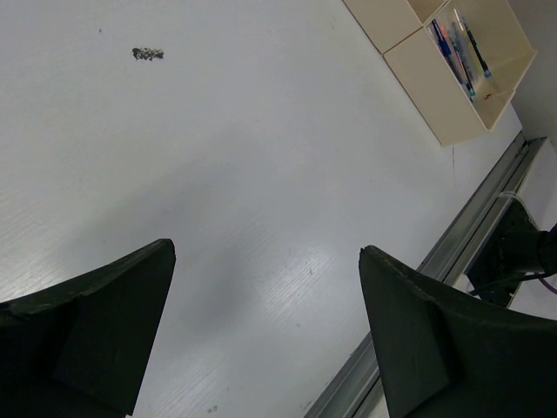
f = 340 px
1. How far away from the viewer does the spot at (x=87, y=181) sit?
11.2 inches
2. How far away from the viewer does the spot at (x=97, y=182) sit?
11.3 inches
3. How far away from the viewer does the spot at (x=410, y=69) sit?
18.2 inches
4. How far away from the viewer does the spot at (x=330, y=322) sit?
15.0 inches
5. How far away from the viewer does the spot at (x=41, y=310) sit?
2.9 inches
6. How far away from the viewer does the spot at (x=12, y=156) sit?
10.3 inches
